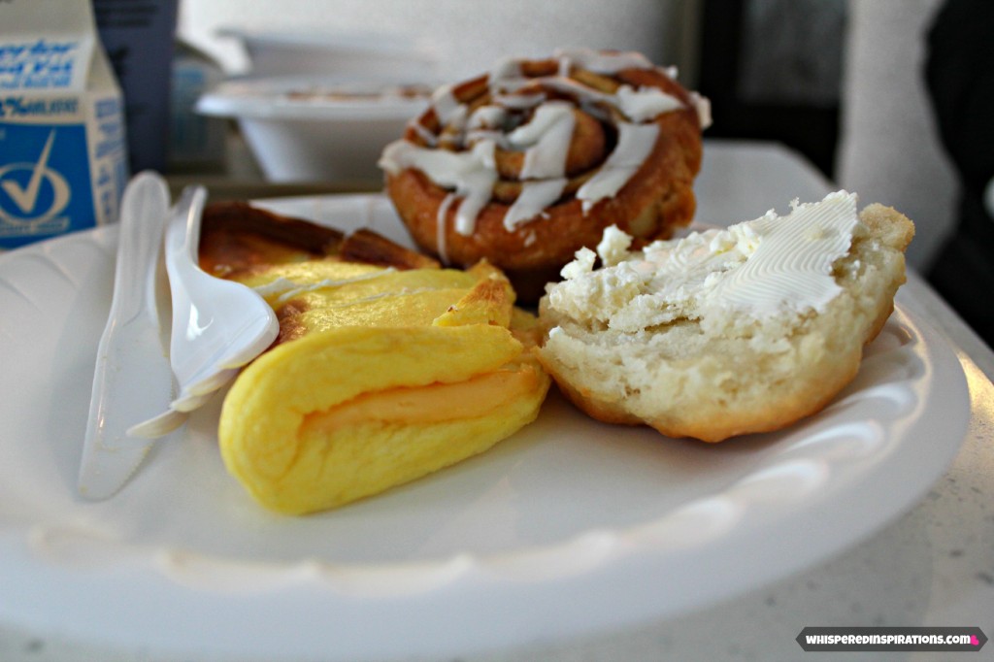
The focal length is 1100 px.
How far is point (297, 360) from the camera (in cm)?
22.9
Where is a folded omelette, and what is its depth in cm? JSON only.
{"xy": [365, 362], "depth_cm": 23.4}
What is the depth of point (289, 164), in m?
0.495
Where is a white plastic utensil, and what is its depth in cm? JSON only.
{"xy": [129, 347], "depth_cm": 27.1}
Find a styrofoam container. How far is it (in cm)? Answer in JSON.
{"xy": [316, 124], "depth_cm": 45.9}
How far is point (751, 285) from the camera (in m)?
0.252
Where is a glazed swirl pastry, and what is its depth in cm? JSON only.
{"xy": [546, 161], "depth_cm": 33.3}
